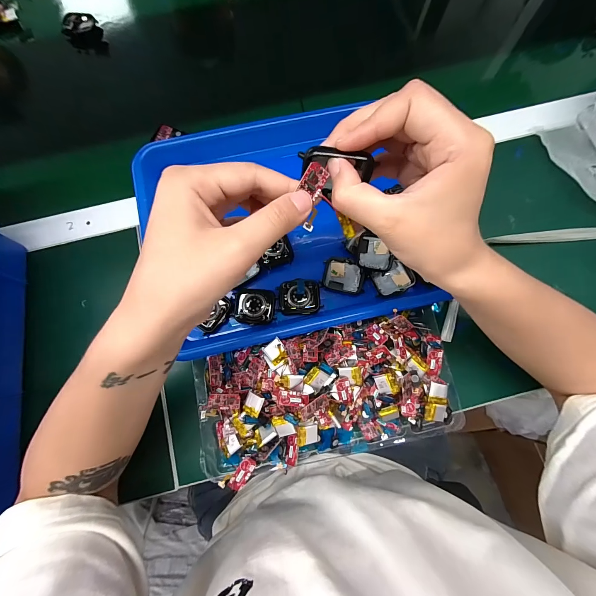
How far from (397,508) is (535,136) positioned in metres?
0.446

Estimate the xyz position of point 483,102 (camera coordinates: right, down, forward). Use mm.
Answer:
(541, -572, 841)

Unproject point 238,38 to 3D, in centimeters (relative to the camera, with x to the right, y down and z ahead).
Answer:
(-17.2, -74.4, 82.4)

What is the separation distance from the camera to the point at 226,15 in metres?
0.780

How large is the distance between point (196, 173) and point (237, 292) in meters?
0.169

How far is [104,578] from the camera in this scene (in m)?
0.185

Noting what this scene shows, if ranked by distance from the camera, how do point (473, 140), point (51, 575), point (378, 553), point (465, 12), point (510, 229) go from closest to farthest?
1. point (473, 140)
2. point (51, 575)
3. point (378, 553)
4. point (510, 229)
5. point (465, 12)

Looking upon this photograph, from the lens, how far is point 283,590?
0.190 metres

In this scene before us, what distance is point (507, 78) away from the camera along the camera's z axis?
76.5 cm

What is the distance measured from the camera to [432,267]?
178 mm

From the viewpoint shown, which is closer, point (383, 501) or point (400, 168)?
point (400, 168)

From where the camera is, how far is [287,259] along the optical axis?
0.311m

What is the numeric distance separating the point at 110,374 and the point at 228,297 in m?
0.152

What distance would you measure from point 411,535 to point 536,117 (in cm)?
47.5

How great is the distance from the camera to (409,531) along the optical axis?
0.215 metres

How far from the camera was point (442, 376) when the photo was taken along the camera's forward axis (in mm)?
299

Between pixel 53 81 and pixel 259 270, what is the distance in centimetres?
141.0

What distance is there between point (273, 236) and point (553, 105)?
440 mm

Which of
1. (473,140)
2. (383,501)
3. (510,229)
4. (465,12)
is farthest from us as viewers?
(465,12)

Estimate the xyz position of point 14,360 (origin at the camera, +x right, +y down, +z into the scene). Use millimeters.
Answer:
(-299, 66, 304)

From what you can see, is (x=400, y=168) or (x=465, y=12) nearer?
(x=400, y=168)

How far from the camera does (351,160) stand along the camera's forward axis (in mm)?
168

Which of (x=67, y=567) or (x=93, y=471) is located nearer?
(x=67, y=567)
